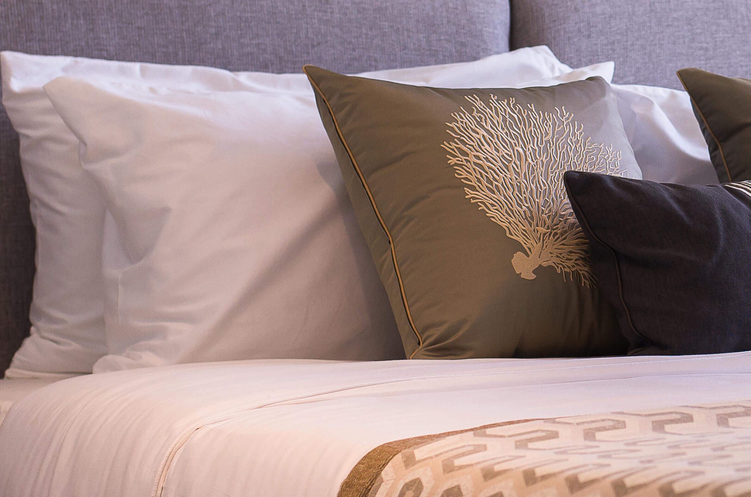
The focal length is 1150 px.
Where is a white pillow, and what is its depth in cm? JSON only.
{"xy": [225, 226], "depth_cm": 168.4}
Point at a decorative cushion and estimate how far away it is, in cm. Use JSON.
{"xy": [479, 210], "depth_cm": 162.1}
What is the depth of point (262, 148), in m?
1.750
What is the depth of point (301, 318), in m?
1.706
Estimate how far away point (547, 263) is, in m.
1.620
